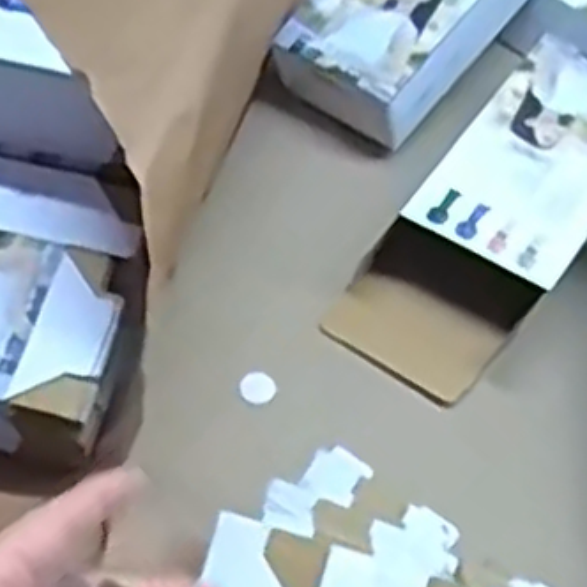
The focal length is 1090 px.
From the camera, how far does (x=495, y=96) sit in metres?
0.721

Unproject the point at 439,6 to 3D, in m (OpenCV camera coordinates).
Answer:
(0.092, -0.184, 0.729)

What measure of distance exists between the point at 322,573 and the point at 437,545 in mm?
76

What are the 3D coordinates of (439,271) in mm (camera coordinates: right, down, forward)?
(85, -12, 656)

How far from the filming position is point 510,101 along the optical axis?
2.357 ft

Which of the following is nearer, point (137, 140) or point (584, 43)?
point (137, 140)

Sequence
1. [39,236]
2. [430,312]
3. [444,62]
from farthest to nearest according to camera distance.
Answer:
[444,62] → [430,312] → [39,236]

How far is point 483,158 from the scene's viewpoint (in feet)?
2.261

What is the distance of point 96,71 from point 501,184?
0.870 ft

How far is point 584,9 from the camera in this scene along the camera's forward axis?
78.9 cm

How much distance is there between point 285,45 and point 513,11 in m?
0.160

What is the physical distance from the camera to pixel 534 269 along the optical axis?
64.5 cm

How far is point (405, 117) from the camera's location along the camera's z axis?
2.385 feet

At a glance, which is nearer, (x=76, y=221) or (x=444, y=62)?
(x=76, y=221)

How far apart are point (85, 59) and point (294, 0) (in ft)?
0.724

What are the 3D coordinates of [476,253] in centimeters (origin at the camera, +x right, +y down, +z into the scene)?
(10.6, -2.2, 65.0)

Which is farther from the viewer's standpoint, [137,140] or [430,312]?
[430,312]

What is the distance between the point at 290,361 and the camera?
69.4 centimetres

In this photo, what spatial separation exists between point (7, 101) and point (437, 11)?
290 millimetres

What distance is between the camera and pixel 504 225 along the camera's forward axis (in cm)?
66.1

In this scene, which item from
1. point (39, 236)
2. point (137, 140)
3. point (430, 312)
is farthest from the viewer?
point (430, 312)

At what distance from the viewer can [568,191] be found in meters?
0.678

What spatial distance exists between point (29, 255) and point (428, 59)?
0.962ft
